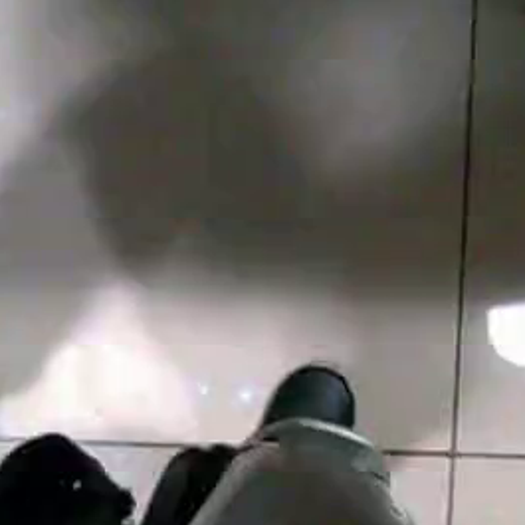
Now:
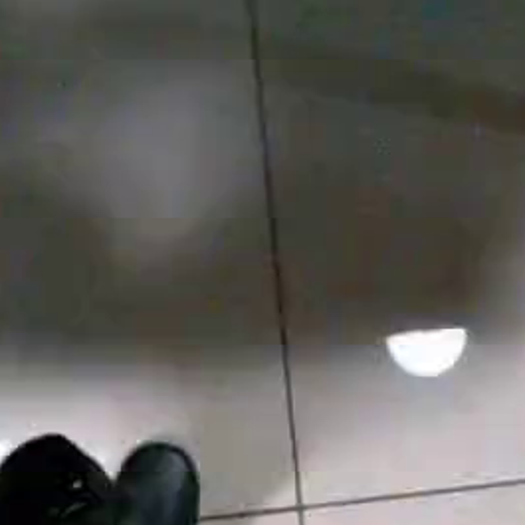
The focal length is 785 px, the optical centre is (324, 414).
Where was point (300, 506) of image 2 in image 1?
[453, 452]
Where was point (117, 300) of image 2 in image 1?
[299, 215]
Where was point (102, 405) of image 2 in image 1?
[269, 322]
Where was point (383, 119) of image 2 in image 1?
out of view
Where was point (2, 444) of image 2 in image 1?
[165, 348]
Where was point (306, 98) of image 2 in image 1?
[523, 24]
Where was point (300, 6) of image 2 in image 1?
out of view
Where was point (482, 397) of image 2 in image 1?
out of view
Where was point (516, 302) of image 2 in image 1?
out of view
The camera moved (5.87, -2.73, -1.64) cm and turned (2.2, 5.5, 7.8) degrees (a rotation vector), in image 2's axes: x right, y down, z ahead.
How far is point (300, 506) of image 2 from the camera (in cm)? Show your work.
Same point in image 1: (453, 452)
Lens distortion: small
Without the rotation = (453, 452) rotated by (-2.2, -5.5, -7.8) degrees = (383, 469)
Parallax in x = 383 − 300 = 83 px
Pixels from centre = 383 − 324 = 59 px
Depth = (focal length × move right − pixels from centre × move ahead) / parallax = (785 × 5.87 − 59 × (-1.64)) / 83 = (4607.95 − (-96.76)) / 83 = 4704.71 / 83 = 56.7 cm
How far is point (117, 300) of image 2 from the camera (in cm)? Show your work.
Same point in image 1: (299, 215)
Lens distortion: small
Without the rotation = (299, 215) rotated by (-2.2, -5.5, -7.8) degrees = (199, 255)
Parallax in x = 199 − 117 = 82 px
Pixels from centre = 199 − 324 = -125 px
Depth = (focal length × move right − pixels from centre × move ahead) / parallax = (785 × 5.87 − (-125) × (-1.64)) / 82 = (4607.95 − 205) / 82 = 4402.95 / 82 = 53.7 cm
